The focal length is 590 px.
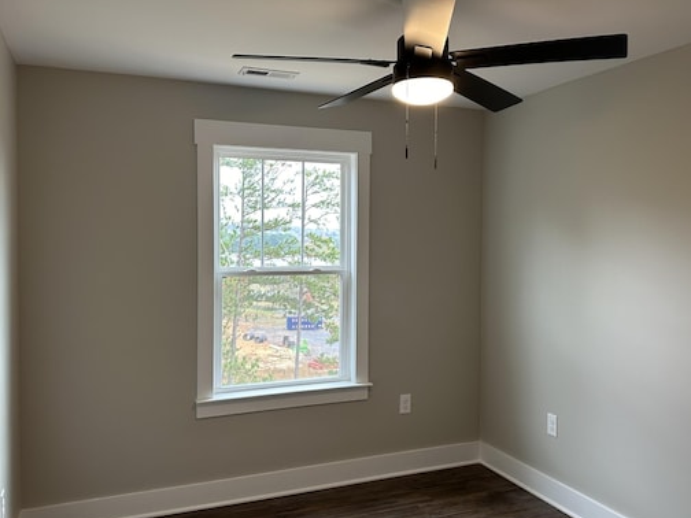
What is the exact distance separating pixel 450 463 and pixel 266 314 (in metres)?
1.60

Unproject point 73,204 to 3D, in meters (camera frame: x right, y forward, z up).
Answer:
(-1.40, 3.05, 0.28)

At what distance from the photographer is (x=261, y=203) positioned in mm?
3479

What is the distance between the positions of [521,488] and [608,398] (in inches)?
36.2

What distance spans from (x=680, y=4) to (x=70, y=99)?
2.78 meters

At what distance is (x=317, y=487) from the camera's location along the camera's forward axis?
11.7ft

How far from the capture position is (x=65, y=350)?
307 centimetres

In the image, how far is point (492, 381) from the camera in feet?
12.8

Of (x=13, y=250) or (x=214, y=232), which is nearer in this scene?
(x=13, y=250)

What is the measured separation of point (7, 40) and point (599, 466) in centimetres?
349

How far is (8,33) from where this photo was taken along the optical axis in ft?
8.15

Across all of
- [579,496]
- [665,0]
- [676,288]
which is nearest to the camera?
[665,0]

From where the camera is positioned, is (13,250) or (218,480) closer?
(13,250)

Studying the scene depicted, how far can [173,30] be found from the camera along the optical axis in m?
2.45

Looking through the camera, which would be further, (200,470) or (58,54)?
(200,470)

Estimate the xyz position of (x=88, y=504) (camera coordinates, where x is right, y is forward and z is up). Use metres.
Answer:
(-1.35, 3.12, -1.29)

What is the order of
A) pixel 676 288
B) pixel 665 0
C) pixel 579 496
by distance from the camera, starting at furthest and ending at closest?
pixel 579 496, pixel 676 288, pixel 665 0

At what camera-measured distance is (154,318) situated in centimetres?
323

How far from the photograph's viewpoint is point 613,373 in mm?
2980

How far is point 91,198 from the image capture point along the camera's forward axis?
308 centimetres

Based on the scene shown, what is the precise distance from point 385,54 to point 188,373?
6.54ft

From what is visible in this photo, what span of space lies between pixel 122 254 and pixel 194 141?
0.72 metres

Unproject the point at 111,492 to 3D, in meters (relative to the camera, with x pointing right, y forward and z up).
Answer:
(-1.24, 3.17, -1.24)
